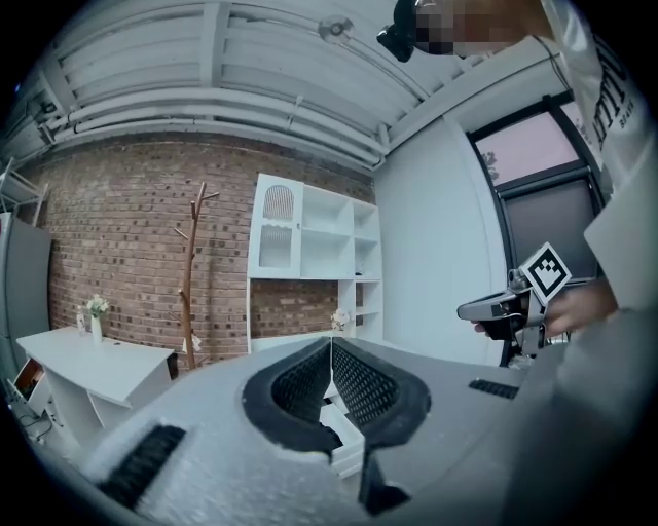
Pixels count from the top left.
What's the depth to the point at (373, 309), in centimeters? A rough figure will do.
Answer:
124 centimeters
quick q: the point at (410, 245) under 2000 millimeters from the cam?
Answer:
yes
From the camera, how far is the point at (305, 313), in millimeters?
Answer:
1221 millimeters
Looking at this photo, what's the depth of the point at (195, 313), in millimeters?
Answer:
839 millimeters
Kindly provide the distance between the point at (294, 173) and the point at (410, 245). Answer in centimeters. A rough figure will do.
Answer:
128 centimeters
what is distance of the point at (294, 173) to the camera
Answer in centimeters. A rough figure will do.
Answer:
131 centimeters
